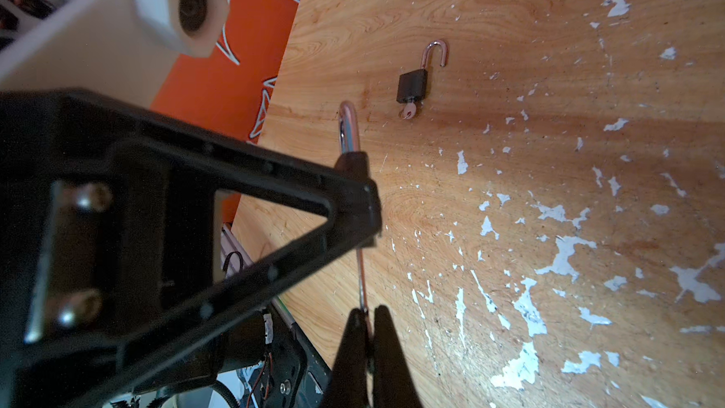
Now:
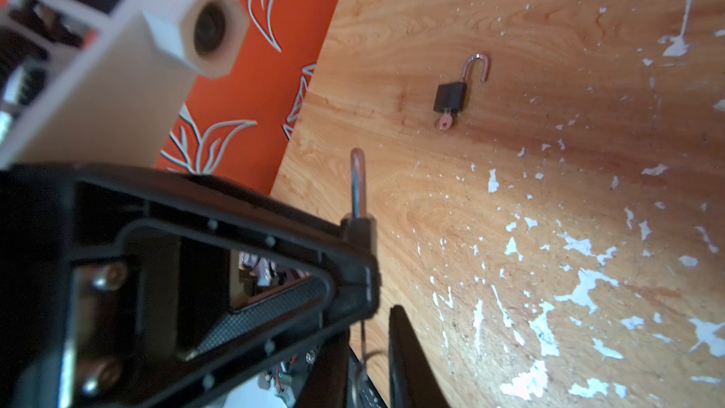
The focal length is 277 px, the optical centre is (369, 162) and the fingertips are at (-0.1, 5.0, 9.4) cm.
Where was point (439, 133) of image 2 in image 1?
[405, 123]
